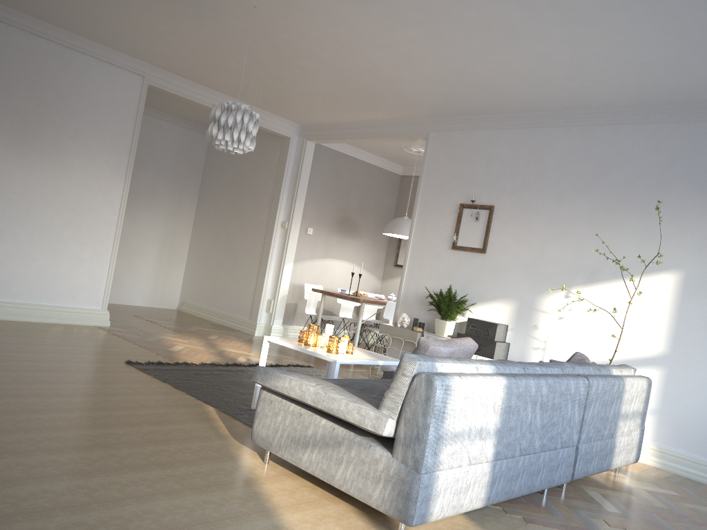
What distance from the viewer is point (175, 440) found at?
3.20 meters

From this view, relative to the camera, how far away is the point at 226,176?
29.1 ft

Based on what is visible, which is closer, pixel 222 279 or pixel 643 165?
pixel 643 165

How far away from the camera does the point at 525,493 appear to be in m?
3.05

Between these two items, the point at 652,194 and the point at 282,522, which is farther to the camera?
the point at 652,194

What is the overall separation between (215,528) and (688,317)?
3.89 m

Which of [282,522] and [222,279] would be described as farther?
[222,279]

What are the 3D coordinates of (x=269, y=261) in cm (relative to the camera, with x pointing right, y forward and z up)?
(-109, 795, 17)

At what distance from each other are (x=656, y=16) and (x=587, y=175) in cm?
192

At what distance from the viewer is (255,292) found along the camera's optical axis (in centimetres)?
807

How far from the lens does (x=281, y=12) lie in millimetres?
4411

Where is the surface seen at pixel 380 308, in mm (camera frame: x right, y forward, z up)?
(400, 9212, -504)

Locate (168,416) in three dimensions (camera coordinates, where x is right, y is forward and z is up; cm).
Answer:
(-109, 361, -84)

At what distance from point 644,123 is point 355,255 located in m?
4.79

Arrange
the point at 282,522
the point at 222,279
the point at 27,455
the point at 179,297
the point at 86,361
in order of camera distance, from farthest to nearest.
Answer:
the point at 179,297
the point at 222,279
the point at 86,361
the point at 27,455
the point at 282,522

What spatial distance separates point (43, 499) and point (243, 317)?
592cm

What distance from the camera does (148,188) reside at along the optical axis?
28.6 ft

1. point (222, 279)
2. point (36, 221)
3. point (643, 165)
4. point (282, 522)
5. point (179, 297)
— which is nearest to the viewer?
point (282, 522)

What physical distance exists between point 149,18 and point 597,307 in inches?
174

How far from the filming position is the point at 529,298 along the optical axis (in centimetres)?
553

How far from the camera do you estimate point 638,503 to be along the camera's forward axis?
3596 mm

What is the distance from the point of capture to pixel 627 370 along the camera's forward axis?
417cm

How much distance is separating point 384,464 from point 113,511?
105 cm
